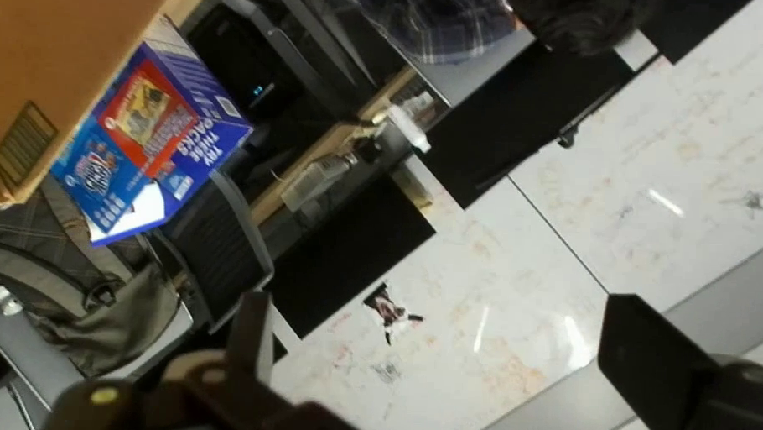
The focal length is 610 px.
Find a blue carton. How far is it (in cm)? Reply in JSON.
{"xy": [165, 127], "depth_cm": 77.8}
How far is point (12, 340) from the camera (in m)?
1.458
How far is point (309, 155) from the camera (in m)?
2.283
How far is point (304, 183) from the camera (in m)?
2.376
